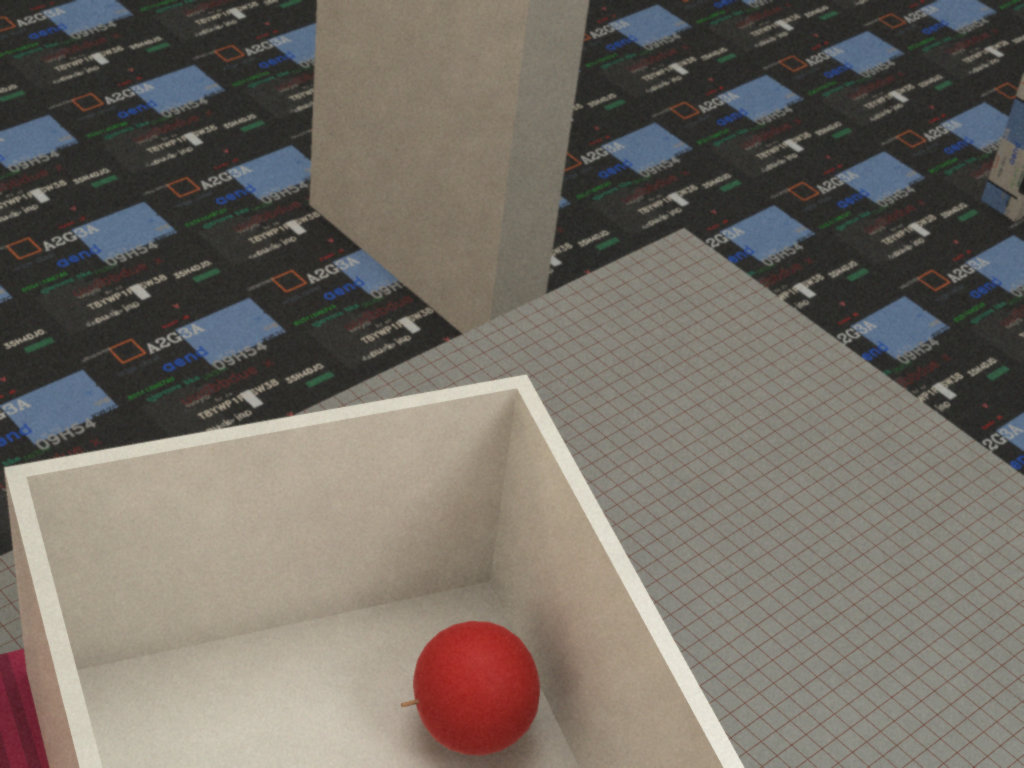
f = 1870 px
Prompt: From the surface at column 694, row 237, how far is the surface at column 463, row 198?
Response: Looks like 1.143 m.

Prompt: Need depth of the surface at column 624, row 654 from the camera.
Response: Depth: 0.996 m.

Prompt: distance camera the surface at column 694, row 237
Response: 1.499 m or so.

